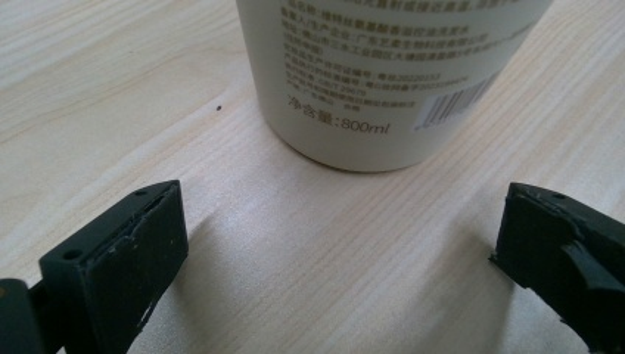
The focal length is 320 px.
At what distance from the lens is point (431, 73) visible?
6.7cm

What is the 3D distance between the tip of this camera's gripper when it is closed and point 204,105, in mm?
62

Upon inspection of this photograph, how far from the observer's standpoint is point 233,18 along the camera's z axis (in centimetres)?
14.2

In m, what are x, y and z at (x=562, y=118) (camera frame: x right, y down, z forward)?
(0.092, -0.022, 0.117)

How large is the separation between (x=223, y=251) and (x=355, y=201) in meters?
0.045

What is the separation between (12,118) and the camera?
0.120m

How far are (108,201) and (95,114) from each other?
0.126ft

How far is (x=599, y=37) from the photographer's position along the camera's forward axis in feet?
0.440

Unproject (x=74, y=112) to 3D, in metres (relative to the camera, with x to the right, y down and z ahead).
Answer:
(-0.091, -0.025, 0.121)

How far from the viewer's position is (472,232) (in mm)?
100

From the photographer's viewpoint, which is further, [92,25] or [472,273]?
[92,25]

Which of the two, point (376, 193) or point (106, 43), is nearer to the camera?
point (376, 193)

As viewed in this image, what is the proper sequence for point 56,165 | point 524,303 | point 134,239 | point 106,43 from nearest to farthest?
point 134,239
point 524,303
point 56,165
point 106,43

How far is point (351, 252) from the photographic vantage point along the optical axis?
0.320ft

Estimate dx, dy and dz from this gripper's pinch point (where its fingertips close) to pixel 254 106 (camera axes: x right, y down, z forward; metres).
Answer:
(-0.032, -0.034, 0.008)

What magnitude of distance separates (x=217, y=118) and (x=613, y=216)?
0.137 metres

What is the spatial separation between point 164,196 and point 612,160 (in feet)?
0.470

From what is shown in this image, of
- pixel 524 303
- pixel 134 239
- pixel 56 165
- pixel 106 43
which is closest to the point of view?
pixel 134 239

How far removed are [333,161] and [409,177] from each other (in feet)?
0.086

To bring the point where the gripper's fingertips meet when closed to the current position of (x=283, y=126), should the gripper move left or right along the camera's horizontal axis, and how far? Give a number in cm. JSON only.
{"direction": "left", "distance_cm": 1.9}

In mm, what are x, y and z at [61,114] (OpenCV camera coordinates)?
(-96, -24, 121)

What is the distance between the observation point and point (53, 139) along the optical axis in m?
0.116

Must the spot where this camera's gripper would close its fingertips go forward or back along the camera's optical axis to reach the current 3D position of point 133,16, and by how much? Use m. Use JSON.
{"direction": "forward", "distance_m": 0.031}

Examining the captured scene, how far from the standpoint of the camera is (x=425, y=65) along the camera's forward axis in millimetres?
65

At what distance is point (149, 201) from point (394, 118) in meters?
0.062

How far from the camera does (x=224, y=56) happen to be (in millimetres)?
133
